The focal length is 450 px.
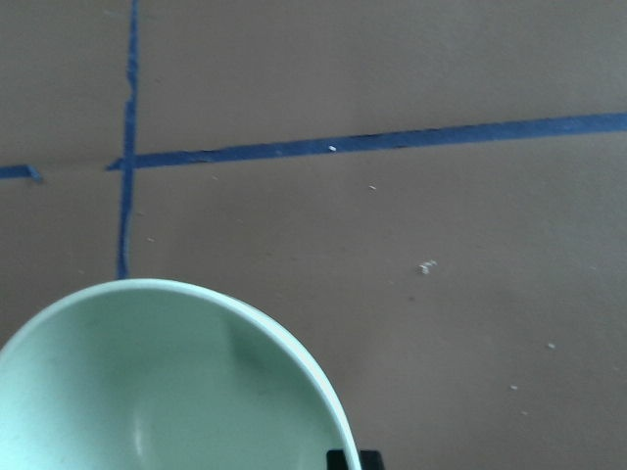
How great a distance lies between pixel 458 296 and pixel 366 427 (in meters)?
0.090

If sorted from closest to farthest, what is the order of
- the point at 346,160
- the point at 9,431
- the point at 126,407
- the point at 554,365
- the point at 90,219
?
the point at 9,431 → the point at 126,407 → the point at 554,365 → the point at 346,160 → the point at 90,219

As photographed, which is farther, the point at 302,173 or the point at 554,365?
the point at 302,173

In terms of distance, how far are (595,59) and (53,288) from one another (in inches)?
14.89

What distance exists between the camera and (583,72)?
0.248 m

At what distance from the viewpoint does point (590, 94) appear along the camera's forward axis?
0.805ft

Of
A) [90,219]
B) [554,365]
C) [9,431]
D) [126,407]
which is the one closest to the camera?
[9,431]

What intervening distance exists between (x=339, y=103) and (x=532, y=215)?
0.431 feet

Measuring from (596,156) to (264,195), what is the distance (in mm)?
191

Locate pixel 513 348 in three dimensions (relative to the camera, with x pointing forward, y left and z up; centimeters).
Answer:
(24.3, -10.7, -6.1)

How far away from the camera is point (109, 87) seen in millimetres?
336

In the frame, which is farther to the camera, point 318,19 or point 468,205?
point 318,19

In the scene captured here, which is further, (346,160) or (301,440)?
(346,160)

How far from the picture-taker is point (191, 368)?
0.188 meters

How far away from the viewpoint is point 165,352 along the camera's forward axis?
0.185 m

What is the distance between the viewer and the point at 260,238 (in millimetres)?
290

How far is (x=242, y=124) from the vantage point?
302mm

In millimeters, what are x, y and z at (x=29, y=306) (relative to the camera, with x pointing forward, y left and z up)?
(333, 210, -54)

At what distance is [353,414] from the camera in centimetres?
26.0

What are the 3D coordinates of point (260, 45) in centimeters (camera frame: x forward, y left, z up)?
(30.4, 3.7, 12.6)

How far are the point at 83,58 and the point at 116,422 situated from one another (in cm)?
28.1

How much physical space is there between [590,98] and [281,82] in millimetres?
181

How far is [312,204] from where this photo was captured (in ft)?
0.927
